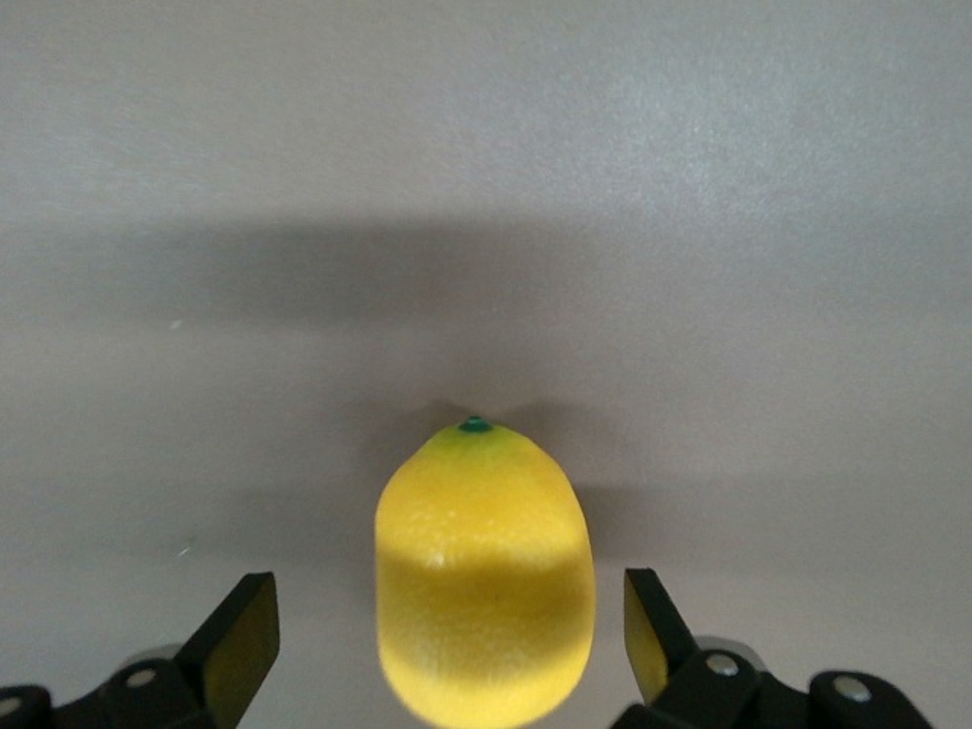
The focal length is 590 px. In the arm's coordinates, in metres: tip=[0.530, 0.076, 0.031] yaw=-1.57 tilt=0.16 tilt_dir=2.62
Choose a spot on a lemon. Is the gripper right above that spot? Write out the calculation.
Lemon: at (483, 591)
Where the gripper would land: (451, 580)
Offset right in the picture ≈ 0.011 m
Offset up in the picture ≈ 0.012 m
Picture right, in the arm's axes = (cos(yaw), sin(yaw)) = (cos(-1.57), sin(-1.57)) = (0.001, -1.000)
Picture up, in the arm's axes = (-sin(yaw), cos(yaw)) = (1.000, 0.001)
Move = offset right × picture right + offset up × picture up = 0.011 × (0.001, -1.000) + 0.012 × (1.000, 0.001) = (0.012, -0.011) m
Goal = tip + move = (0.530, 0.076) + (0.012, -0.011) = (0.542, 0.065) m
Length of the move = √(0.012² + (-0.011)²) = 0.016 m
Lined up (within 0.02 m)? 0.016 < 0.02, so yes
